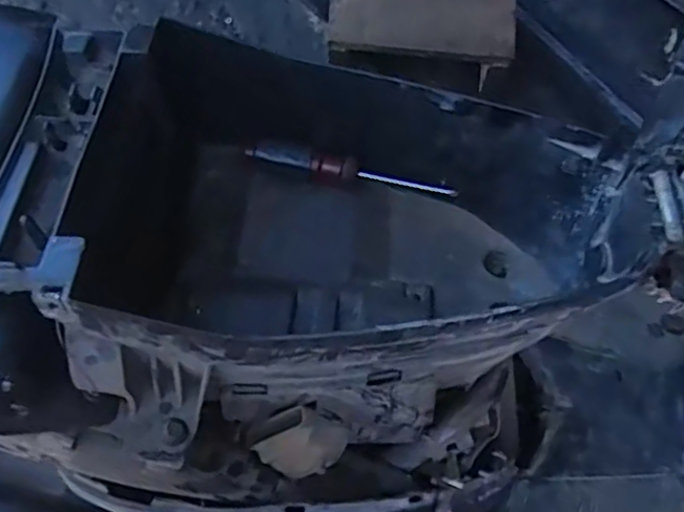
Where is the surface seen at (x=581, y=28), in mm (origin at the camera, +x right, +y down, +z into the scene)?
(436, -414, 1165)

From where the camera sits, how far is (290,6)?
1.194 meters

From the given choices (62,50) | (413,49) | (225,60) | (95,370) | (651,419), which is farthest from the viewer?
(413,49)

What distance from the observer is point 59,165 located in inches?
16.35

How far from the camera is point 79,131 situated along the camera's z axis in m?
0.425

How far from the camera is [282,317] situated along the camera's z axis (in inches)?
19.18

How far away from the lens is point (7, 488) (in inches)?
25.32

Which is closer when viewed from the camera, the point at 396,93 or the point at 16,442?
the point at 16,442

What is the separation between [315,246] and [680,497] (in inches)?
20.23

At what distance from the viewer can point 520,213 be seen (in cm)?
54.7

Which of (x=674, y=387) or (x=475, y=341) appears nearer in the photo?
(x=475, y=341)

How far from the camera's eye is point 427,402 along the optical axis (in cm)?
46.5

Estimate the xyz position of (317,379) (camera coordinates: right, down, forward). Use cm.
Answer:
(-1.6, 8.2, 42.5)

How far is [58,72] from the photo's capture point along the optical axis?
447 mm

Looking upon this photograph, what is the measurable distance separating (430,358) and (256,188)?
24.4cm

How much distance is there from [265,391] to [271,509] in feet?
0.324

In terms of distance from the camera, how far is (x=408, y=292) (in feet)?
1.749

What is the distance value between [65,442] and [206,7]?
3.327 ft

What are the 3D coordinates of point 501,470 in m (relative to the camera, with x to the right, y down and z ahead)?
(0.152, 0.205, 0.611)

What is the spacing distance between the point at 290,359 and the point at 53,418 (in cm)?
14.8

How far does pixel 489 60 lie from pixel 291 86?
64.8cm

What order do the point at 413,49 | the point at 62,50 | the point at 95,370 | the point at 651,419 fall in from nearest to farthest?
the point at 95,370 < the point at 62,50 < the point at 651,419 < the point at 413,49

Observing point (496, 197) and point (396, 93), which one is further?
point (496, 197)
